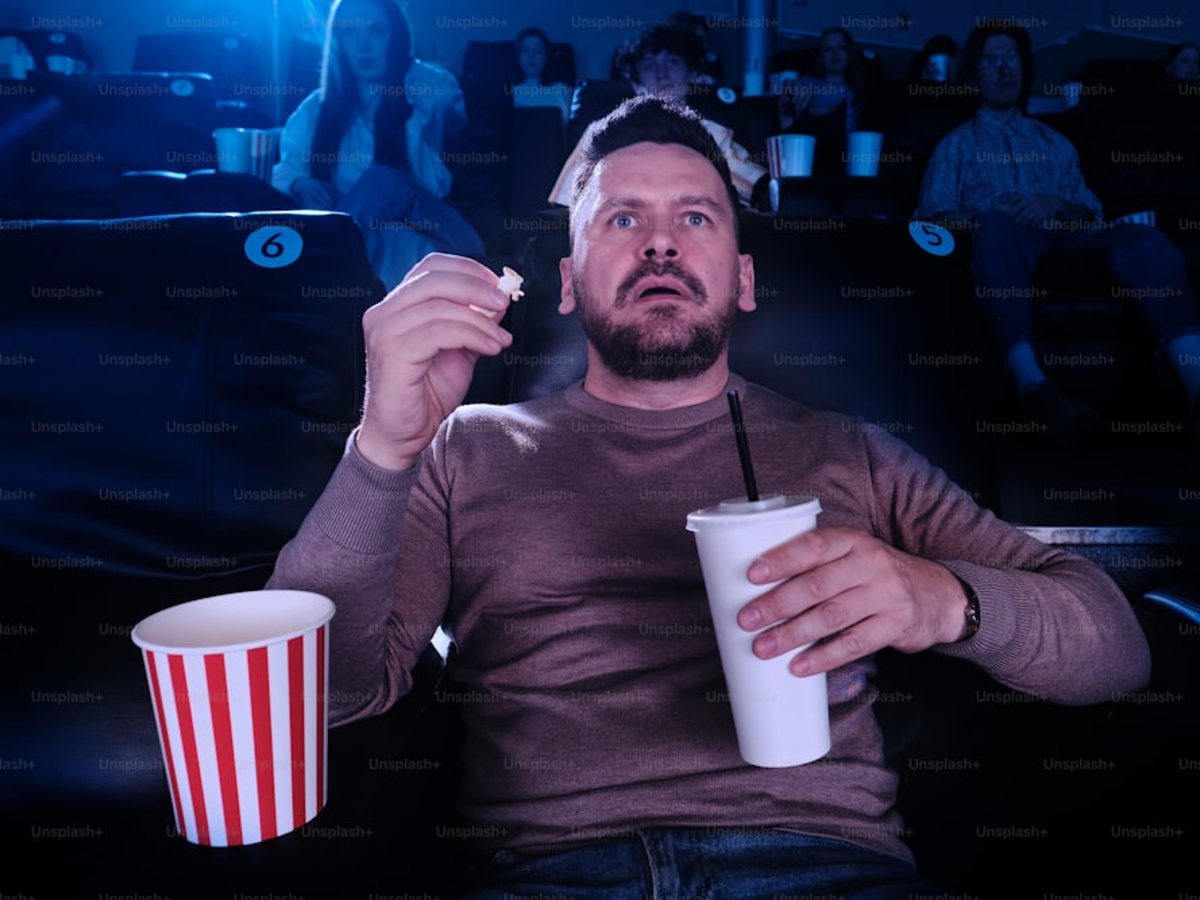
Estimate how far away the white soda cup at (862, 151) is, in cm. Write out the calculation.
Edge pixels: (864, 131), (864, 178)
Real span ~ 15.2 cm
Span in pixels = 178 - 131 = 47 px
Focal length ~ 880 px
Distance from the camera = focal length * real span / span in pixels = 880 * 15.2 / 47 = 284.6 cm
